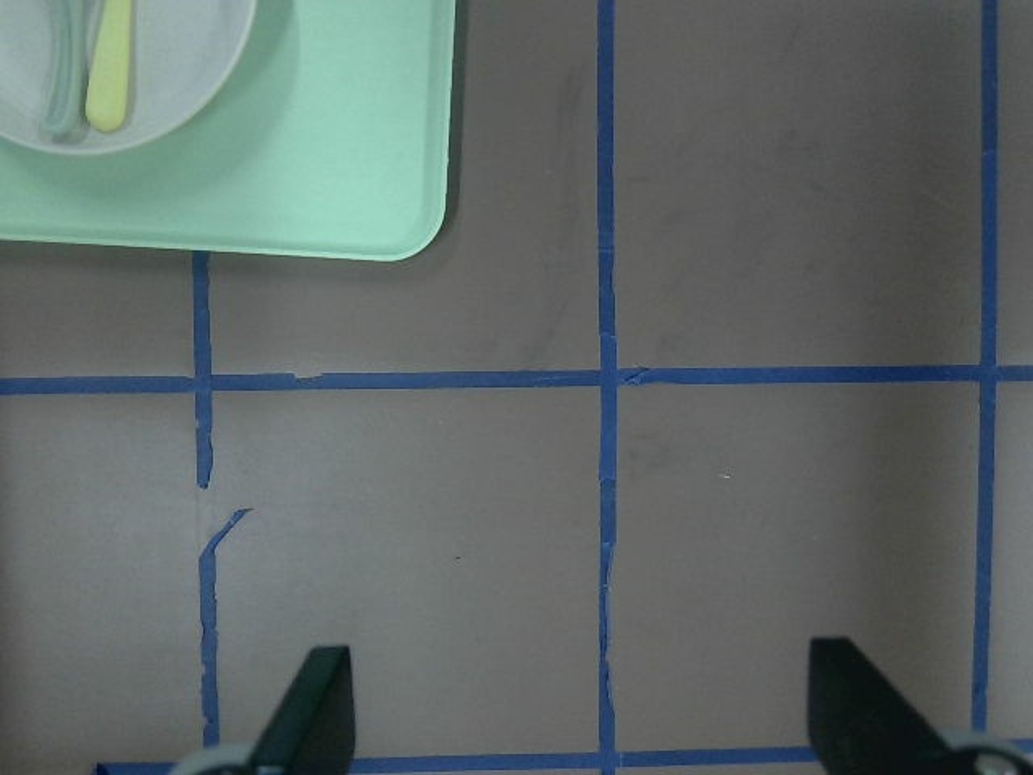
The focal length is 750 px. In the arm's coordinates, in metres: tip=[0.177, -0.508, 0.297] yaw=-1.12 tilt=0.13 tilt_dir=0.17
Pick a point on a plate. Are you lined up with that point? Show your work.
Plate: pixel (191, 41)
Spot straight below the gripper: (526, 497)
Offset right in the picture ≈ -0.194 m
Offset up in the picture ≈ 0.276 m
Picture right, in the arm's axes = (cos(yaw), sin(yaw)) = (cos(-1.12), sin(-1.12)) = (0.436, -0.900)
Picture up, in the arm's axes = (-sin(yaw), cos(yaw)) = (0.900, 0.436)
Move = offset right * picture right + offset up * picture up = -0.194 * (0.436, -0.900) + 0.276 * (0.900, 0.436) = (0.164, 0.295) m
Goal = tip + move = (0.177, -0.508) + (0.164, 0.295) = (0.341, -0.213) m
Distance to move = sqrt(0.164^2 + 0.295^2) = 0.338 m
Lined up (within 0.02 m)? 0.338 >= 0.02, so no
